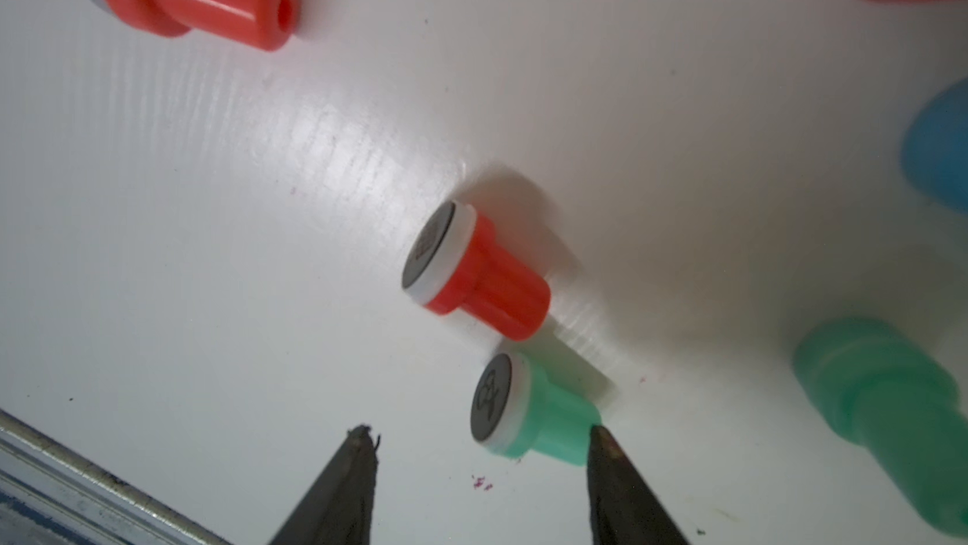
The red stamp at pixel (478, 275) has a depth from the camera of 0.094 m.
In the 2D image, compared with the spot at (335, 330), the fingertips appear lower.
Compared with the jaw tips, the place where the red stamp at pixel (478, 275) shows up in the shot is higher.
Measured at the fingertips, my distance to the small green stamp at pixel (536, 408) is 0.019 m.
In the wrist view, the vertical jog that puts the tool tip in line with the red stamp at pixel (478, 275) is 0.037 m up.
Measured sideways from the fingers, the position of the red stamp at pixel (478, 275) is 0.001 m left.
